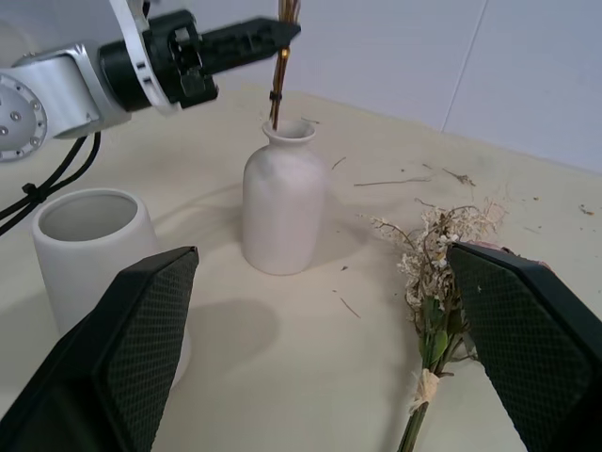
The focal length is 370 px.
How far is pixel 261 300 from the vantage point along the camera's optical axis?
356 mm

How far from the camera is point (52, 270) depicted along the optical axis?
196 millimetres

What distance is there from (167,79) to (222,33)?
0.052 metres

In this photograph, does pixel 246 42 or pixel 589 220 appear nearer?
pixel 246 42

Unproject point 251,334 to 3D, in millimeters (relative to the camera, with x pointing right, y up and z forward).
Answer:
(-38, -96, 325)

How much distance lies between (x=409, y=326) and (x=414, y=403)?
0.279ft

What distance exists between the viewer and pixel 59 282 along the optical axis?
19.9 cm

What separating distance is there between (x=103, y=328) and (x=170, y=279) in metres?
0.021

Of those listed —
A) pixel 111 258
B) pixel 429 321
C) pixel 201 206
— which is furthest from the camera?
pixel 201 206

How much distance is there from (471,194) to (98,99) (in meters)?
0.499

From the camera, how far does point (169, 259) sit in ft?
0.282

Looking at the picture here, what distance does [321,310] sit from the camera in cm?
35.3

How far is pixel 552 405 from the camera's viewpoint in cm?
6.3

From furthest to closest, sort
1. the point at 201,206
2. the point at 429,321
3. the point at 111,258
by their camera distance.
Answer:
the point at 201,206, the point at 429,321, the point at 111,258

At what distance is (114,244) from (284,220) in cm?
17.1

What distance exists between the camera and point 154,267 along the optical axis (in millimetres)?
77

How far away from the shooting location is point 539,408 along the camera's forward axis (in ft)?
0.216

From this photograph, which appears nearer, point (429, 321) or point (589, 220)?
point (429, 321)

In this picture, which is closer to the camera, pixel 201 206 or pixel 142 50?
pixel 142 50

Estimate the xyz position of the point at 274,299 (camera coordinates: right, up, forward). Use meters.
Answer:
(-0.020, -0.073, 0.359)

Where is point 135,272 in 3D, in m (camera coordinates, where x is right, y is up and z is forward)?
(-0.032, -0.010, 0.076)

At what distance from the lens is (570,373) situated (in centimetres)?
6.0

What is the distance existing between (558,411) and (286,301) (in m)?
0.304
